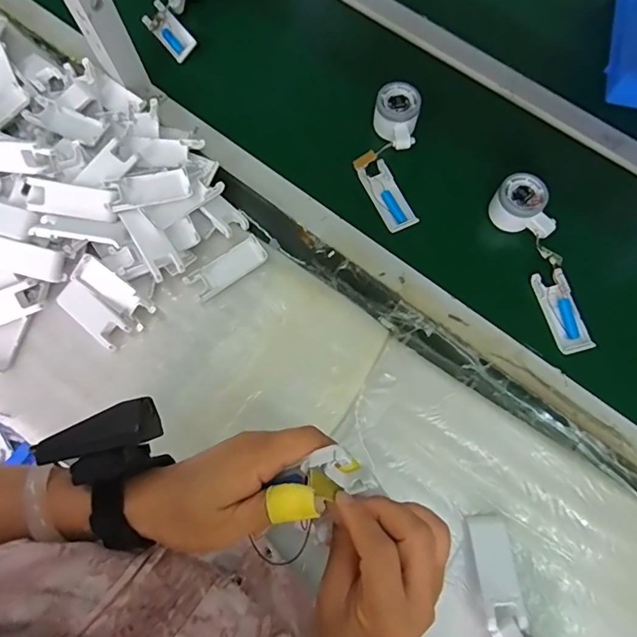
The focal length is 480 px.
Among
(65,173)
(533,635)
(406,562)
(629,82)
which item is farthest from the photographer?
(629,82)

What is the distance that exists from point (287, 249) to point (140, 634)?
455mm

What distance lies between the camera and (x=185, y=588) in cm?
29.5

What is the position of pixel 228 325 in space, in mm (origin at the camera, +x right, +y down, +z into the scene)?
(-109, 9, 588)

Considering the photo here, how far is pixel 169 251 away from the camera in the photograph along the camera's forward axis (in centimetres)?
58.5

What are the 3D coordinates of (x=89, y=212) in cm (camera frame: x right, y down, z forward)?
(-27.8, -12.9, 58.6)

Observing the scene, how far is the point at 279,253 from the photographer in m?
0.61

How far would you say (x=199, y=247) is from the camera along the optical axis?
0.61 meters

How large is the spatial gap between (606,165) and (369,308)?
394 mm

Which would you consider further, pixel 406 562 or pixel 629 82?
pixel 629 82

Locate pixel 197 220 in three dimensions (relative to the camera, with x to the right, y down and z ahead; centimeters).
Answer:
(-15.3, -12.4, 60.9)

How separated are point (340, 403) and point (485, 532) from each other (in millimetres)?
205

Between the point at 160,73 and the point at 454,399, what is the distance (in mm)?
639

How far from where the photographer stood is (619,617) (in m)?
0.50

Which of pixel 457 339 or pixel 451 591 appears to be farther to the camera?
pixel 457 339

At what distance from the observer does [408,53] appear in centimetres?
73.8

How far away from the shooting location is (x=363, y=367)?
0.57 metres

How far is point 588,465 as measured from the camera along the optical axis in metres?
0.54

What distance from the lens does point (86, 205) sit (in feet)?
1.91

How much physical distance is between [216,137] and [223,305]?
0.24 meters

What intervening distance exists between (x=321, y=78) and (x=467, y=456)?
1.974 ft

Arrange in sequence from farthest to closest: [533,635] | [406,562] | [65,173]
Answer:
[65,173] > [533,635] > [406,562]

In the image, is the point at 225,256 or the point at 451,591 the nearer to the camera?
the point at 451,591
